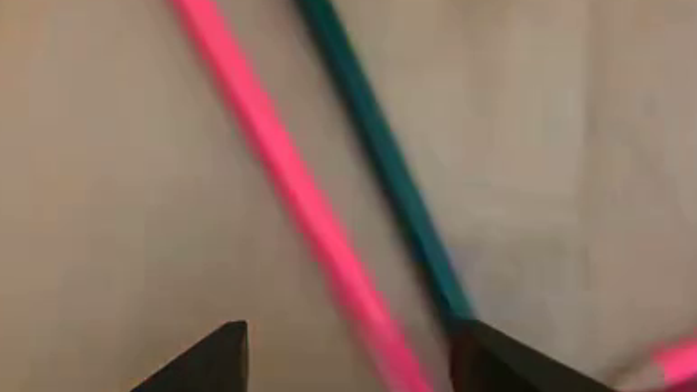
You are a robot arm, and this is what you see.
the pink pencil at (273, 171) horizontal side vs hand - Left.
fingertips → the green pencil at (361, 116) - 5 centimeters.
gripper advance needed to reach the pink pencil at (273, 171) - 2 centimeters.
